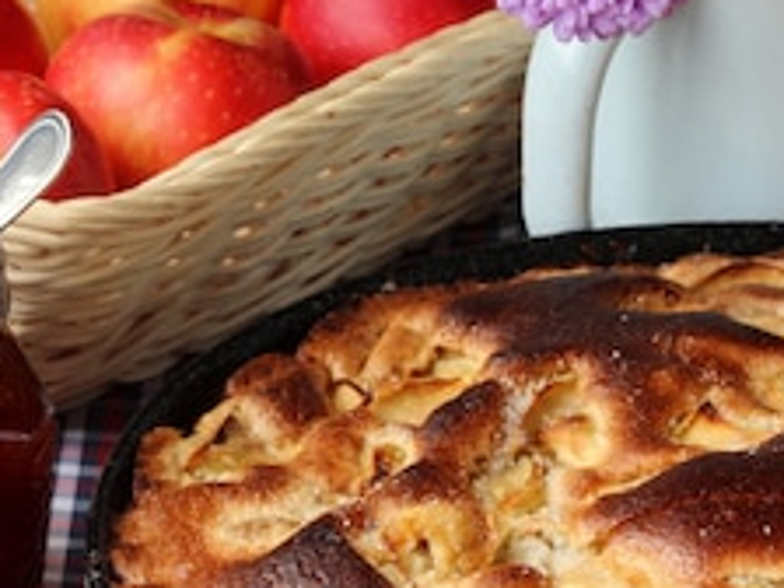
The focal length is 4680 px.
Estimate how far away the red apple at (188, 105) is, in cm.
118.3
